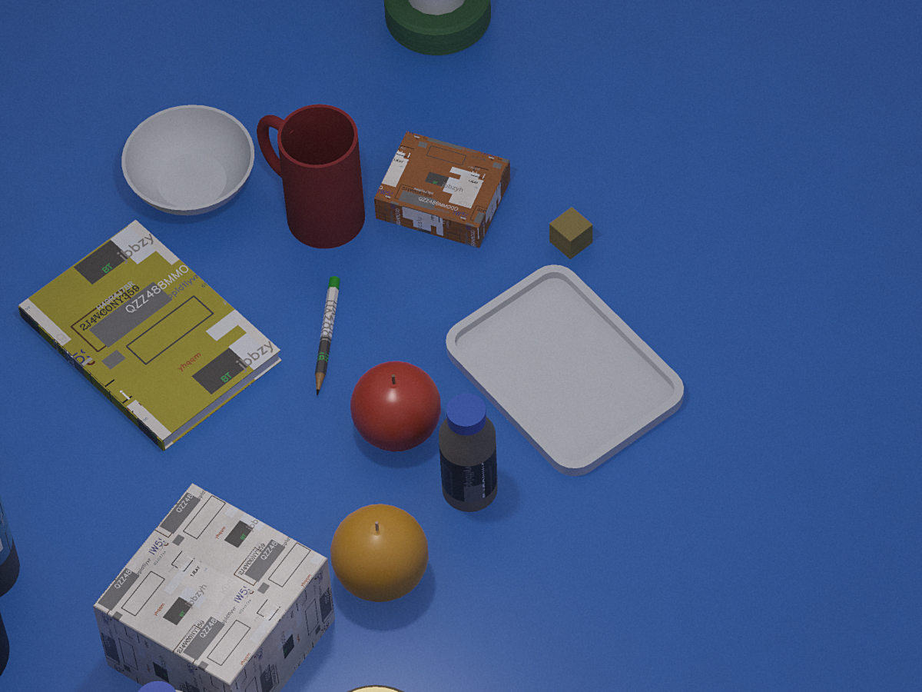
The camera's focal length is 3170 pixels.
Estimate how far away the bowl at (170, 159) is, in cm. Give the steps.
Actual size ≈ 11.0 cm
Endpoints: (121, 159), (253, 159)
Size in pixels = 253 - 121 = 132 px
Depth = focal length × actual size / size in pixels = 3170 × 11.0 / 132 = 264.2 cm
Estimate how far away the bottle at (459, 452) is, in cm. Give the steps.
Actual size ≈ 4.3 cm
Endpoints: (439, 454), (495, 451)
Size in pixels = √((495 - 439)² + (454 - 451)²) = 56 px
Depth = focal length × actual size / size in pixels = 3170 × 4.3 / 56 = 243.4 cm
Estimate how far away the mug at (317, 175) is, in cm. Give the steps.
Actual size ≈ 12.4 cm
Endpoints: (301, 108), (334, 247)
Size in pixels = √((334 - 301)² + (247 - 108)²) = 143 px
Depth = focal length × actual size / size in pixels = 3170 × 12.4 / 143 = 274.9 cm
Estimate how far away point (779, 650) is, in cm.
240.7
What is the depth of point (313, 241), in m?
2.627
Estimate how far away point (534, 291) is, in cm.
259.9
